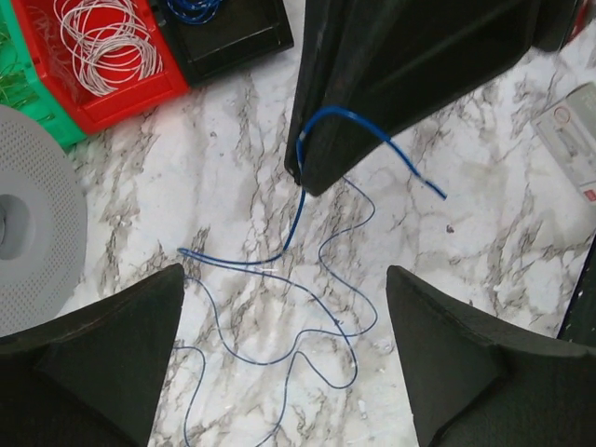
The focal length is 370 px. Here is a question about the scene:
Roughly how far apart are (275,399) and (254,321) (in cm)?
8.1

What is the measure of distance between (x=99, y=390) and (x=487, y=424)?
85 mm

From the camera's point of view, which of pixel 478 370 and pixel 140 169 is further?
pixel 140 169

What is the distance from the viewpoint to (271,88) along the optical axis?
1.344 feet

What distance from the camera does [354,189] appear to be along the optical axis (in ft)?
1.292

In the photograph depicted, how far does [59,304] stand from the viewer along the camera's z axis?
356 millimetres

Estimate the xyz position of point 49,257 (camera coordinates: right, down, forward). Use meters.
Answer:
(-0.239, 0.028, 0.344)

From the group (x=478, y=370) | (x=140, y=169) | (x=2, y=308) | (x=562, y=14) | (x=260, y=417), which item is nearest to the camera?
(x=478, y=370)

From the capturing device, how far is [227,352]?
1.254 ft

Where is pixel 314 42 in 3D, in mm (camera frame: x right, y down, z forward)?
(3, -49, 96)

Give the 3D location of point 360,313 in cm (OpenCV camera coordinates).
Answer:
(6.2, 8.9, 38.0)

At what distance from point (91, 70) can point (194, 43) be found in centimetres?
11.8

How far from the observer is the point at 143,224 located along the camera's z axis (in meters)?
0.400

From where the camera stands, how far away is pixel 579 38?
400 mm

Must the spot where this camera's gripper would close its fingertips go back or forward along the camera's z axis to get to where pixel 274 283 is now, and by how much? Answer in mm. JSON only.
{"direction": "forward", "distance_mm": 238}

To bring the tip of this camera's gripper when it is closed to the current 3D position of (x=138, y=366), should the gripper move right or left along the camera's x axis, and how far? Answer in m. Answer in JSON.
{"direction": "left", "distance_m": 0.041}

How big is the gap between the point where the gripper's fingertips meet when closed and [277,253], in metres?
0.242

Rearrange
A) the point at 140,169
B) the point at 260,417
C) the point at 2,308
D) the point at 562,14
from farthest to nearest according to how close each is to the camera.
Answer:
the point at 140,169 > the point at 260,417 > the point at 2,308 > the point at 562,14

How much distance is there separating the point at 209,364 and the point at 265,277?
0.355 ft

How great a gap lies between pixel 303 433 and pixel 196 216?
25.2 centimetres

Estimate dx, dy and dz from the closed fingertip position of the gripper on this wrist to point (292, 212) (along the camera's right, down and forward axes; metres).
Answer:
(-0.002, -0.035, 0.245)

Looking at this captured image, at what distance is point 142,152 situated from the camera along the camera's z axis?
0.409 meters

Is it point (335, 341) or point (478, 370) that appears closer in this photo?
point (478, 370)

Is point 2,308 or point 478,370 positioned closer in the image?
point 478,370

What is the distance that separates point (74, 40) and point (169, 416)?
432mm

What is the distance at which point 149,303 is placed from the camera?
0.113 m

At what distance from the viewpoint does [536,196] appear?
1.260 feet
